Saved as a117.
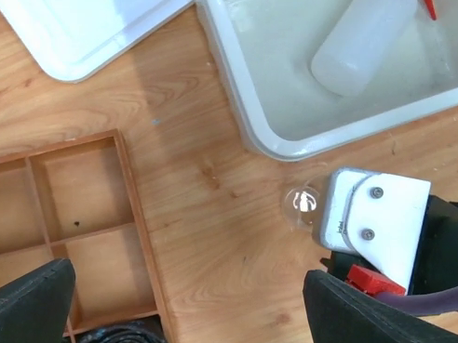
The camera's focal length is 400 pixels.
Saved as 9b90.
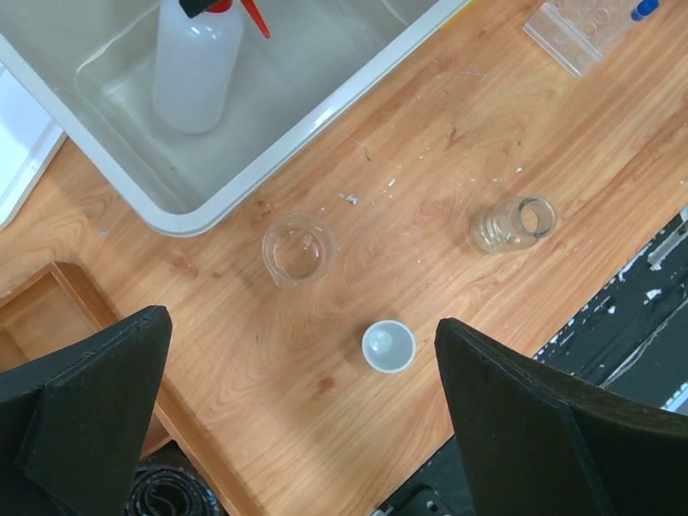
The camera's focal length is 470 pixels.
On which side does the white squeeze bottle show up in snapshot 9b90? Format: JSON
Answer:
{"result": "left"}
